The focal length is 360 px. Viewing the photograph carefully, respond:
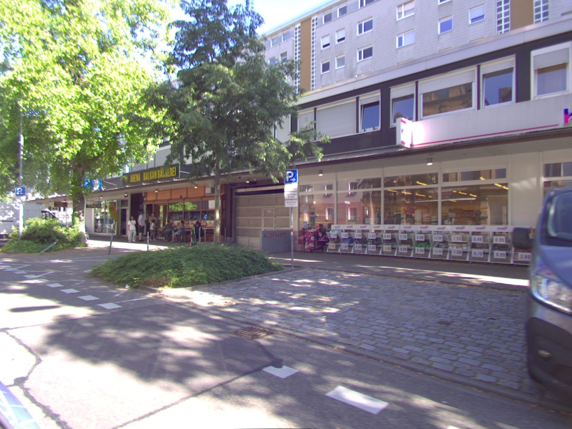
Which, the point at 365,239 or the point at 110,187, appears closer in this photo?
the point at 365,239

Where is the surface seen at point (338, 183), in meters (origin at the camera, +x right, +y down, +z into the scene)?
(2.27, -1.33, 15.60)

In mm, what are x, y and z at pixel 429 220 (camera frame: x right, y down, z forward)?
(6200, 252, 15530)

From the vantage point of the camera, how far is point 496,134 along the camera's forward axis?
984 centimetres

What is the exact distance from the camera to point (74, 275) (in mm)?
10070

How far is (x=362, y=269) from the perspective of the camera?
10.3 m

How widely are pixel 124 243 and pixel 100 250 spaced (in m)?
4.63

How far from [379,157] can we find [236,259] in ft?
19.9

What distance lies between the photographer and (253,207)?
63.9 ft

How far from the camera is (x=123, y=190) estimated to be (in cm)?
2449

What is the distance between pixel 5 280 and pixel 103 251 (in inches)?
325

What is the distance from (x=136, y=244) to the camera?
70.5 ft

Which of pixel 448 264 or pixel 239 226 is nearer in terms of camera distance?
pixel 448 264

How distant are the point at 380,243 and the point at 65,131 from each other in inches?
602

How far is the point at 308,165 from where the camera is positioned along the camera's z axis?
14.0 metres

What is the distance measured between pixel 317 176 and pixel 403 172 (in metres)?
4.04

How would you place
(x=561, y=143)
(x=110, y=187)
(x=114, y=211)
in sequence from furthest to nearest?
(x=110, y=187) > (x=114, y=211) > (x=561, y=143)

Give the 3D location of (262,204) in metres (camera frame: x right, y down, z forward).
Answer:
(-1.48, -0.59, 22.23)

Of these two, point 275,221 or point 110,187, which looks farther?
point 110,187

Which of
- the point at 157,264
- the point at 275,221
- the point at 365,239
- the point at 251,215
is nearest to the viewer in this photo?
the point at 157,264

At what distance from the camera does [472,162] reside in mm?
12082

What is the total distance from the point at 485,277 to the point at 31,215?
24.3 meters

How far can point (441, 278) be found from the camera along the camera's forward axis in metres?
8.60
